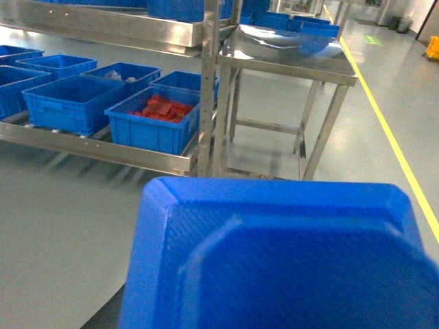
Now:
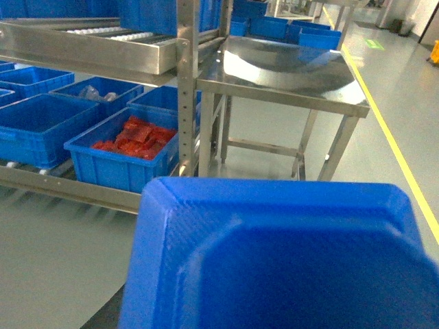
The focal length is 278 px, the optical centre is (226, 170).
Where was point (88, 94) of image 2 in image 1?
[112, 77]
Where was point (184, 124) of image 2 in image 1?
[205, 93]
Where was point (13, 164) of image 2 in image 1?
[57, 130]
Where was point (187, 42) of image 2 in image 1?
[212, 23]
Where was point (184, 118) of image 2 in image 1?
[206, 88]
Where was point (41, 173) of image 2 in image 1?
[82, 137]
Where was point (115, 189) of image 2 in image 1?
[145, 150]
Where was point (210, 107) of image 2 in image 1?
[226, 79]
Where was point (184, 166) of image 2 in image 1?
[203, 131]
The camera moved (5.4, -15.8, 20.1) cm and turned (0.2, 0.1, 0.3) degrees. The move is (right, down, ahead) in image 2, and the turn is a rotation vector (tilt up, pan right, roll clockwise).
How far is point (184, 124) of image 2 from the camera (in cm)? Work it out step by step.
Match in image 1: (205, 93)
Lens distortion: small
Corrected for the turn = (205, 93) rotated by (-0.2, -0.1, -0.3) degrees = (204, 94)
Shift in y = 94 - 124 = -30 px
Pixels from centre = 94 - 170 = -76 px
Depth = (focal length * move down - pixels from centre * move ahead) / shift = (278 * (-15.8) - (-76) * 20.1) / (-30) = (-4392.4 - (-1527.6)) / (-30) = -2864.8 / (-30) = 95.5 cm
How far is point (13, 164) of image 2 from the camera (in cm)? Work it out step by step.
Match in image 1: (57, 130)
Lens distortion: small
Corrected for the turn = (57, 130) rotated by (-0.2, -0.1, -0.3) degrees = (56, 132)
Shift in x = 56 - 13 = 43 px
Pixels from centre = 56 - 226 = -170 px
Depth = (focal length * move right - pixels from centre * move ahead) / shift = (278 * 5.4 - (-170) * 20.1) / 43 = (1501.2 - (-3417)) / 43 = 4918.2 / 43 = 114.4 cm
